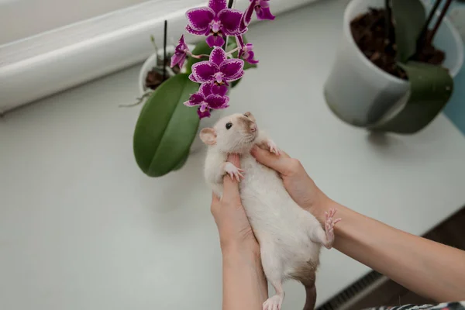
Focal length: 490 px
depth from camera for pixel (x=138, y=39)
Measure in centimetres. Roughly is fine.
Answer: 88
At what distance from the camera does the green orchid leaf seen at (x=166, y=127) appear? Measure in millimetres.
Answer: 742
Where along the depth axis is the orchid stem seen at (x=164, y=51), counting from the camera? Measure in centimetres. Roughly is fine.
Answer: 76
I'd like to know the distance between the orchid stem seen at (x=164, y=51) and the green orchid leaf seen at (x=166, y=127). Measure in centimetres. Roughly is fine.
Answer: 12
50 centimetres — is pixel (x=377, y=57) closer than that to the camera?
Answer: No
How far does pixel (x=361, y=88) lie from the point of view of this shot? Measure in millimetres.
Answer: 927
